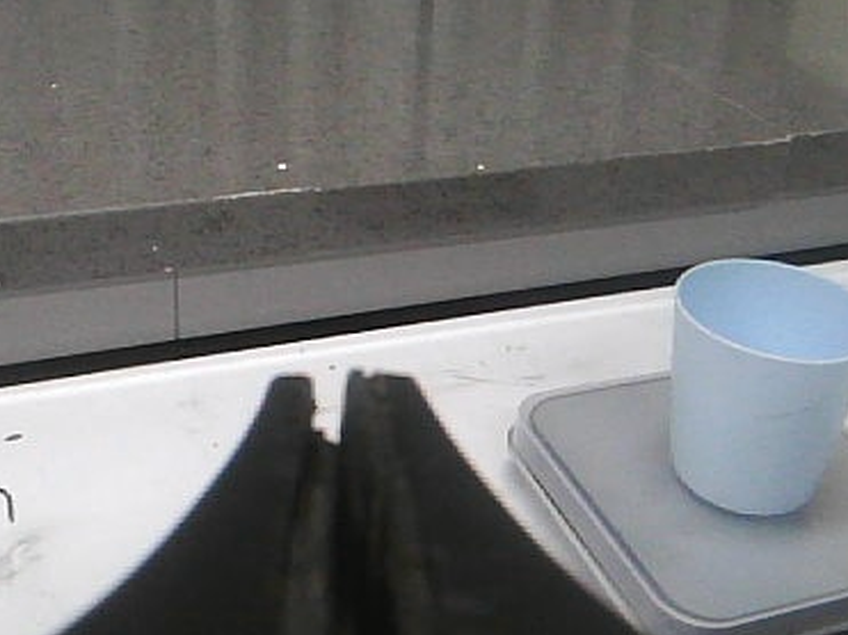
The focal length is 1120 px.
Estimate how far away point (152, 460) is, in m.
0.534
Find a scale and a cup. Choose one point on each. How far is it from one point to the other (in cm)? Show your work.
Scale: at (842, 615), depth ≈ 42.3 cm
Cup: at (812, 332), depth ≈ 45.6 cm
Difference in the image plane ≈ 10.2 cm
Depth difference = 45.6 − 42.3 = 3.3 cm
Straight-line distance = √(difference in the image plane² + depth difference²) = √(10.2² + 3.3²) = 10.7 cm
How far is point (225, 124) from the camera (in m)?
0.669
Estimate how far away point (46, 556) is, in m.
0.476
